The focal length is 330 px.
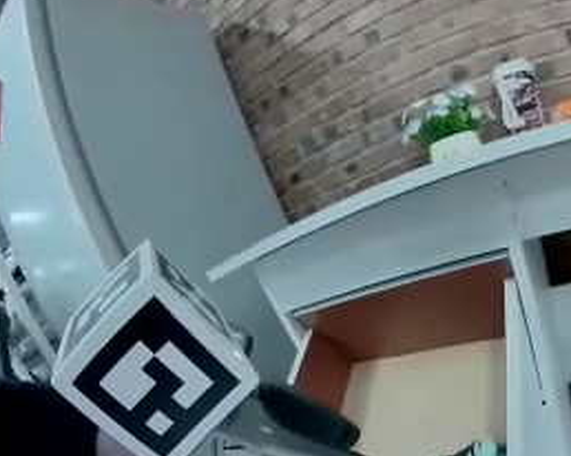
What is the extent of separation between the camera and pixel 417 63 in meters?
0.790

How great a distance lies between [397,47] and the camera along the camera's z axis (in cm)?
81.3

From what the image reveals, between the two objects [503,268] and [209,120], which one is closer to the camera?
[503,268]

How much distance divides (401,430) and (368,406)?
7.2 centimetres

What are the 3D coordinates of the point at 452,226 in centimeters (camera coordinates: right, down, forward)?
(14.7, -0.8, 28.7)

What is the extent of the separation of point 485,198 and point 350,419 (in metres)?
0.334

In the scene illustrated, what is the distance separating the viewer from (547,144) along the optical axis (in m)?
0.187

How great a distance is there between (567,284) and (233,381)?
0.695 metres

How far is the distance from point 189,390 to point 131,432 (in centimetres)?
3.1

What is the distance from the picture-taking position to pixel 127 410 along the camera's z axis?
0.434 feet

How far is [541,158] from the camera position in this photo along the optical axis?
232 millimetres

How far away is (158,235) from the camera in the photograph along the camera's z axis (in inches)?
28.70

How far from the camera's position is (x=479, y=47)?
69.4 centimetres

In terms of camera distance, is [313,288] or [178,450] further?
[313,288]

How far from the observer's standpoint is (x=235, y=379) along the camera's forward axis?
14.1 cm

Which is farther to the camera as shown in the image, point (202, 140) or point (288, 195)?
point (288, 195)

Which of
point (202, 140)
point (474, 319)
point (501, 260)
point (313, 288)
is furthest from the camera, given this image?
point (202, 140)

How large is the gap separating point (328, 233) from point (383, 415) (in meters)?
0.236

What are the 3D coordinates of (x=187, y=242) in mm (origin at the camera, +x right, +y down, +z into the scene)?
(-206, 24, 772)

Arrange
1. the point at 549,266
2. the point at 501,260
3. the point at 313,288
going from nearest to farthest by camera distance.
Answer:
the point at 501,260 → the point at 313,288 → the point at 549,266

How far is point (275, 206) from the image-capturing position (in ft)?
3.349

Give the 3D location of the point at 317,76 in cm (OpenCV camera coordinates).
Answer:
(6.4, -40.7, 95.8)

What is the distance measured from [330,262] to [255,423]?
232 mm
